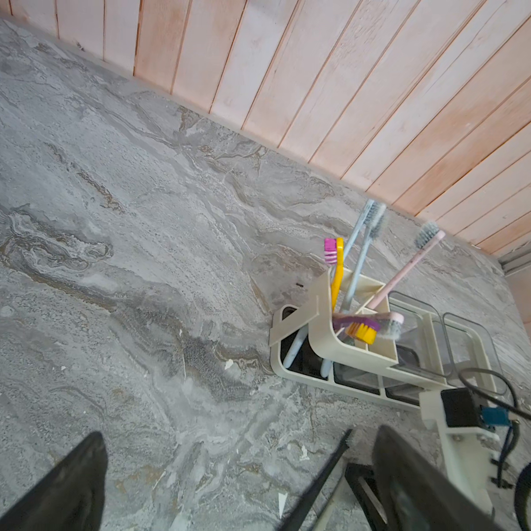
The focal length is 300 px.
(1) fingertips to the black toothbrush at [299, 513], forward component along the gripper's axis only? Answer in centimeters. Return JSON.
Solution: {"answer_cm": 9.4}
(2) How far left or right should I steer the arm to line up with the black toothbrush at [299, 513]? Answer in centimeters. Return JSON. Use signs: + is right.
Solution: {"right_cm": 5.7}
